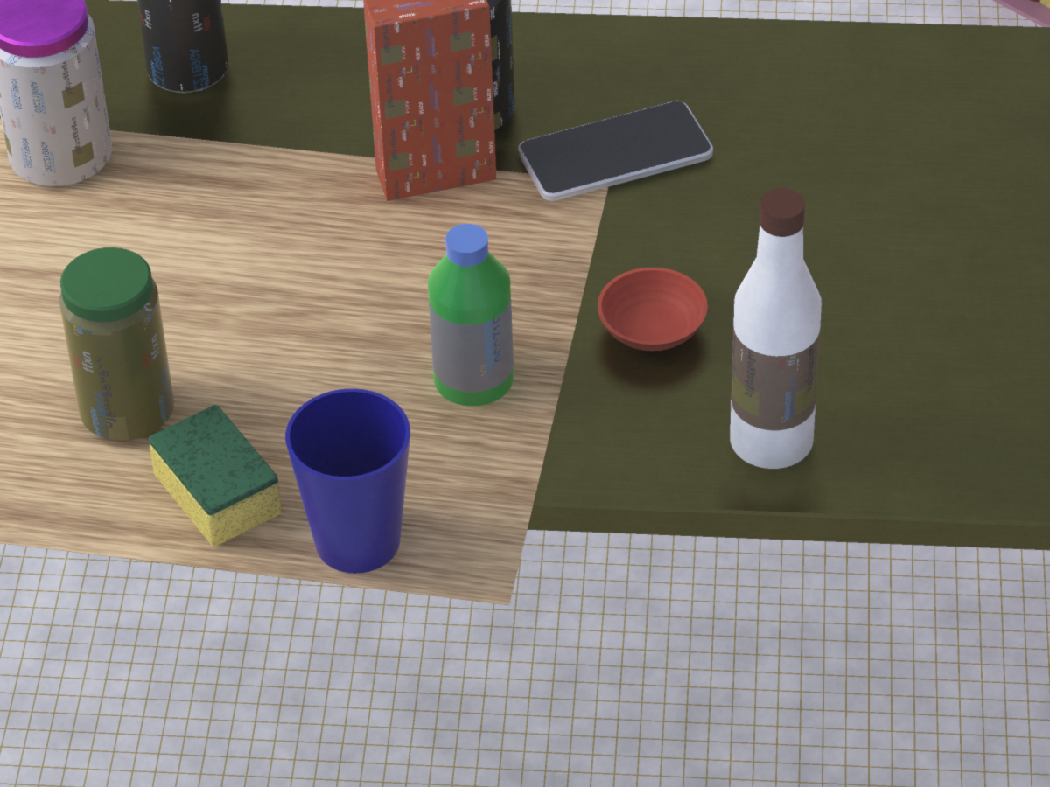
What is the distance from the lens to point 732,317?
7.961 feet

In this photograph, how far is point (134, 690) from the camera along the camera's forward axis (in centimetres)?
332.4

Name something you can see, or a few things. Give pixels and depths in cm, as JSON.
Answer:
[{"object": "box", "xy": [430, 94], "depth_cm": 245.7}, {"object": "bottle", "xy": [776, 342], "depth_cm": 222.7}]

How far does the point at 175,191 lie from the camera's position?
8.323ft

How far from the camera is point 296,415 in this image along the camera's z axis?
2.213 meters

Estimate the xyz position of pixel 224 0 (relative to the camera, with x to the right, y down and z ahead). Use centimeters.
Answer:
(-37.9, -49.6, 409.1)

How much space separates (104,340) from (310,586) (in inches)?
46.10

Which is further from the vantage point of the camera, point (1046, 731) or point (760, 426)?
point (1046, 731)

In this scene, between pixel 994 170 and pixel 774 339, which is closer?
pixel 774 339

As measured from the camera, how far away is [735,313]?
88.26 inches

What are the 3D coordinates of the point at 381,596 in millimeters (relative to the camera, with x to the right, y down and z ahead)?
(-150, 213, 3403)

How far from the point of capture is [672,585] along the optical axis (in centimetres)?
340.4

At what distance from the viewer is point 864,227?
249.1 cm

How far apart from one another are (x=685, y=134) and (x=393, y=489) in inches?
19.46

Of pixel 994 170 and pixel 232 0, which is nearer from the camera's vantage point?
pixel 994 170

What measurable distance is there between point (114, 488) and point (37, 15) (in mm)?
388

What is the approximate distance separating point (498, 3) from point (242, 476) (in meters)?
0.452

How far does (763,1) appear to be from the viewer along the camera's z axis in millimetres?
4065
